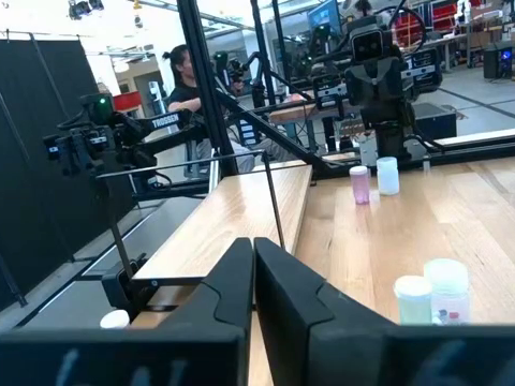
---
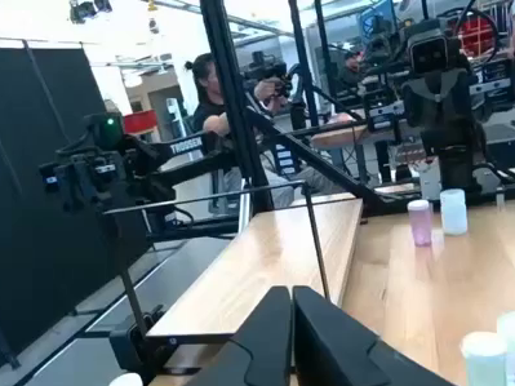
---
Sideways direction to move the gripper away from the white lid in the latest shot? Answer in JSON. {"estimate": "left"}
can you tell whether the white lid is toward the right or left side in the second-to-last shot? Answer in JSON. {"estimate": "right"}
